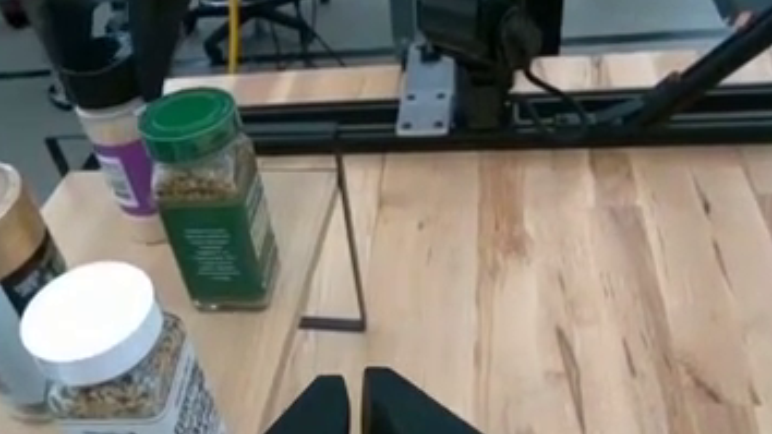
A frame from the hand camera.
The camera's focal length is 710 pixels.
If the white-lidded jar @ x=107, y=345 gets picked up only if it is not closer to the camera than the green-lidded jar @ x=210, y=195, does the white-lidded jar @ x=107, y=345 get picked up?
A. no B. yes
A
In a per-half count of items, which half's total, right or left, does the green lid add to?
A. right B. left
B
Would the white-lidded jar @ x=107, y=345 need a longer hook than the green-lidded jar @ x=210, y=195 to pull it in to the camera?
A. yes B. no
B
